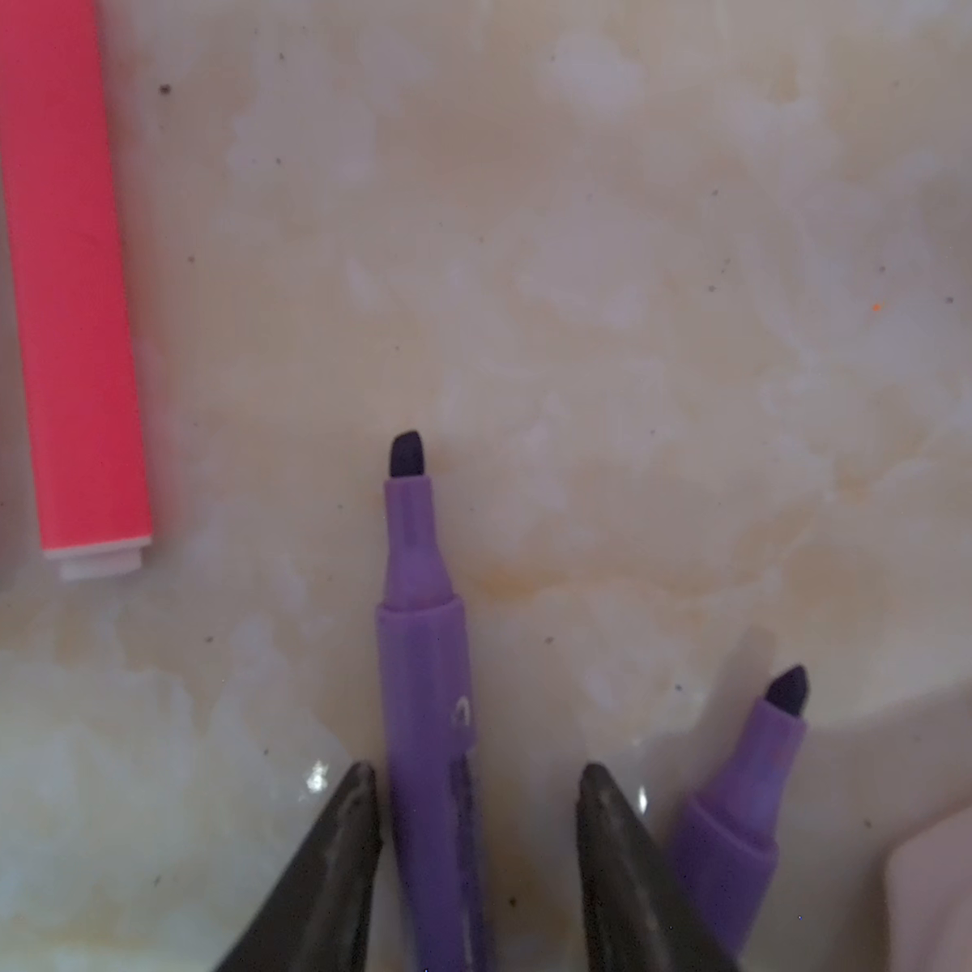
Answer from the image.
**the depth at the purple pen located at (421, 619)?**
3.4 in.

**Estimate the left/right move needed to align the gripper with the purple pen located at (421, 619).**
Left by 0.3 in.

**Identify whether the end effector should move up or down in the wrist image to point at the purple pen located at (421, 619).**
Up.

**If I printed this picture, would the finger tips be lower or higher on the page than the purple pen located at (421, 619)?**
Lower.

